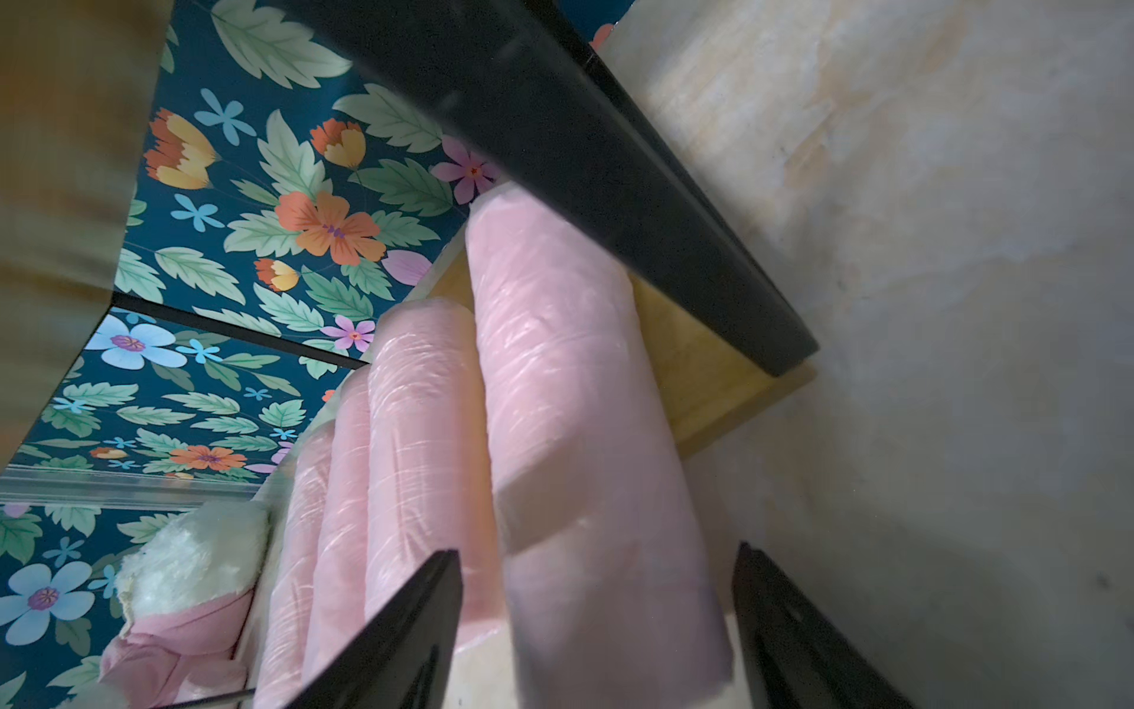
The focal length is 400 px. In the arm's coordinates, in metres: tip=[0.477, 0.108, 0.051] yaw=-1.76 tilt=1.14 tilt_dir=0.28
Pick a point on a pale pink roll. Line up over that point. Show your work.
Pale pink roll: pixel (580, 638)
Spot straight below the gripper: (678, 572)
Gap right in the picture ≈ 0.005 m (measured in the arm's xy plane; from this camera angle, the point appears left of the landing spot)
Gap up in the picture ≈ -0.011 m
Picture right, in the arm's axes = (cos(yaw), sin(yaw)) = (cos(-1.76), sin(-1.76)) = (-0.188, -0.982)
Picture up, in the arm's axes = (-sin(yaw), cos(yaw)) = (0.982, -0.188)
Move = gap right × picture right + gap up × picture up = 0.005 × (-0.188, -0.982) + (-0.011) × (0.982, -0.188) = (-0.012, -0.003) m
Target = tip + move = (0.477, 0.108) + (-0.012, -0.003) = (0.465, 0.105) m
Length of the move = √((-0.012)² + (-0.003)²) = 0.012 m
Lined up before the move (within 0.02 m)? 0.012 < 0.02, so yes
